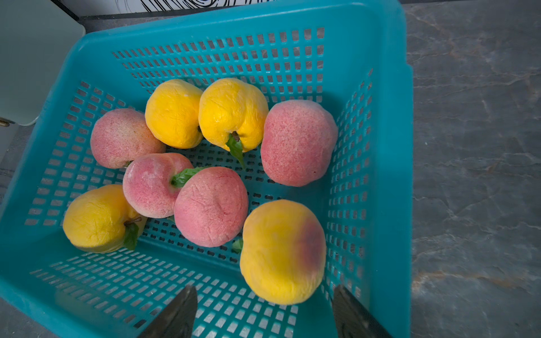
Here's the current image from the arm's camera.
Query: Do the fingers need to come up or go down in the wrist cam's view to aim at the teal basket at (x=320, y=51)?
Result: up
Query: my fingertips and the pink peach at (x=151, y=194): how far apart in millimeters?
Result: 152 mm
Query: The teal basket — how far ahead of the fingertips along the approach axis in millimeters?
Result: 142 mm
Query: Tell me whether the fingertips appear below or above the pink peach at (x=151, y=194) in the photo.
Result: below
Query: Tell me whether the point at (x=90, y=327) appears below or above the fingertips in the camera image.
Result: below
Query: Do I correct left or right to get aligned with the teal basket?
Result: right
